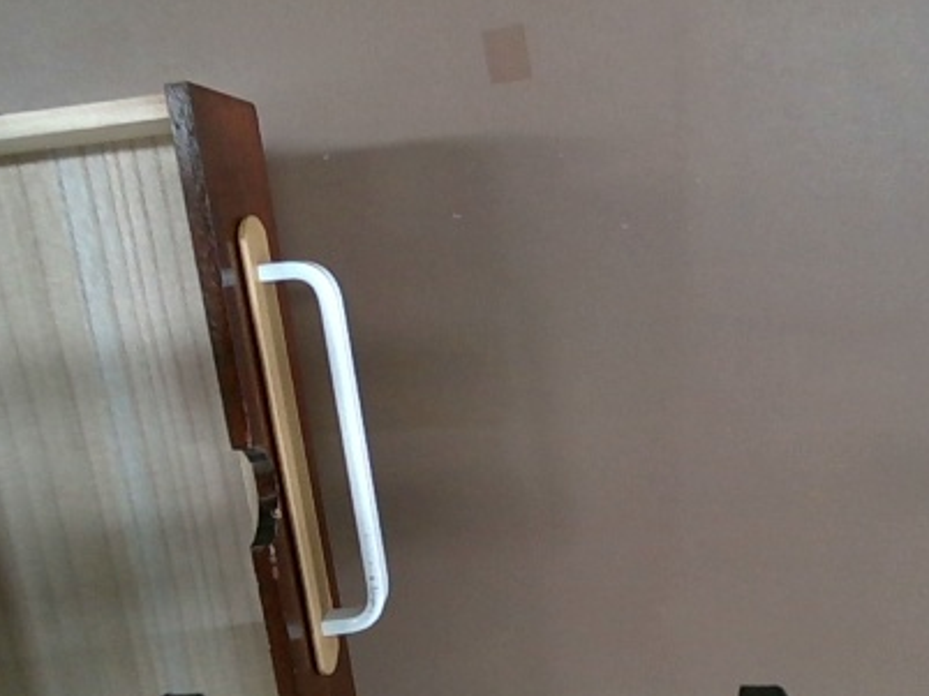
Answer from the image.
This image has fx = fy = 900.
[INFO] the handle seen at 345,620 L/R: left
[INFO] depth at the handle seen at 345,620 (cm): 40
